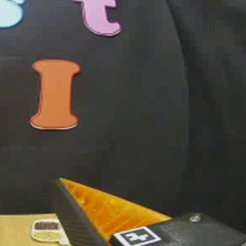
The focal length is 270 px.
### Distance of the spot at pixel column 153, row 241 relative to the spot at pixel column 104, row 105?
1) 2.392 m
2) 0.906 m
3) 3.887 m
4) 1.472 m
2

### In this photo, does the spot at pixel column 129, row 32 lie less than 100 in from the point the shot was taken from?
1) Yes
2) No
1

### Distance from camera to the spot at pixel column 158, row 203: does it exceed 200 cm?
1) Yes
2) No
2

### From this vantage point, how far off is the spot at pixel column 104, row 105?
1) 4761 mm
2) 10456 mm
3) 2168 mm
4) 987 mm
4

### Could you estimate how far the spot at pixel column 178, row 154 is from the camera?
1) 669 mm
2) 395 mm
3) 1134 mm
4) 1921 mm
3

